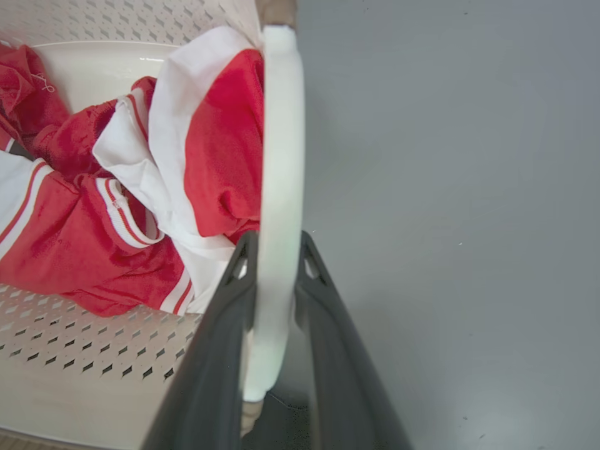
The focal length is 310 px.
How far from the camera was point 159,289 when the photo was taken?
213 millimetres

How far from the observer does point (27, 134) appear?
215 millimetres

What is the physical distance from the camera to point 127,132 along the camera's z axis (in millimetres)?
176

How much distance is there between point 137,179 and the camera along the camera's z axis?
17.8 centimetres

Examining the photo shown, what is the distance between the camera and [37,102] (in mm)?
222

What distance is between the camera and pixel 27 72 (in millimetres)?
214
